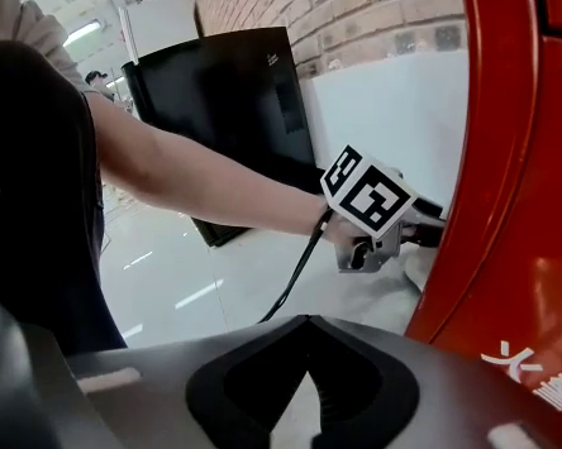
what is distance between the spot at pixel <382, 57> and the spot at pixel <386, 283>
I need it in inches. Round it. 17 inches
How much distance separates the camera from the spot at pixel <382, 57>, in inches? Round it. 10 inches
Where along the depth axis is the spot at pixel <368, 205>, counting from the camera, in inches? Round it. 7 inches
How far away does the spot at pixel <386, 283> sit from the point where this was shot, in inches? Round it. 12 inches
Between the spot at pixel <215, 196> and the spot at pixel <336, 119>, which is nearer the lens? The spot at pixel <215, 196>
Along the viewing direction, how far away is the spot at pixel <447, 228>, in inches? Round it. 3 inches
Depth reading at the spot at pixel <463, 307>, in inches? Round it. 3 inches
